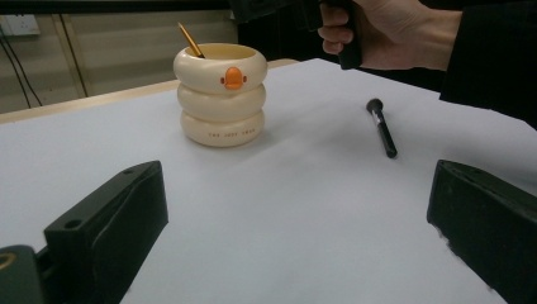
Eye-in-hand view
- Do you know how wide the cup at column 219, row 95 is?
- 9.6 centimeters
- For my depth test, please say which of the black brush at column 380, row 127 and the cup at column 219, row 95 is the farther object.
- The black brush
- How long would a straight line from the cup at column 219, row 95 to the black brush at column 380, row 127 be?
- 22.0 centimeters
